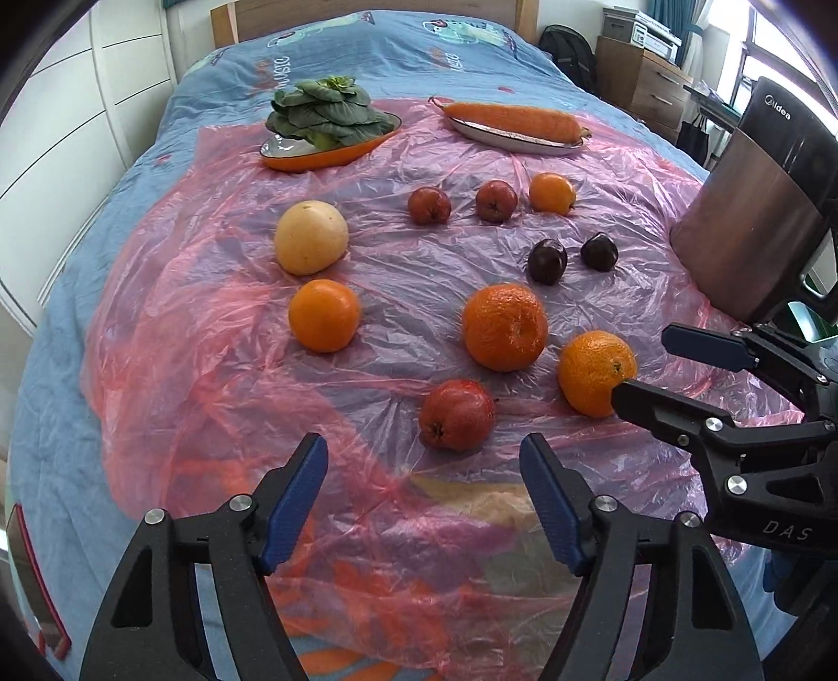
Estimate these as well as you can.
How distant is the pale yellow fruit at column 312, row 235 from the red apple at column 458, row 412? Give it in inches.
5.4

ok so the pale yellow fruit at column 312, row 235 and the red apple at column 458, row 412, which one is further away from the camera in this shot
pale yellow fruit

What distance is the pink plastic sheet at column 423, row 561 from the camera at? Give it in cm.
11.2

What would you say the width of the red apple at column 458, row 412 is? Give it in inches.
1.3

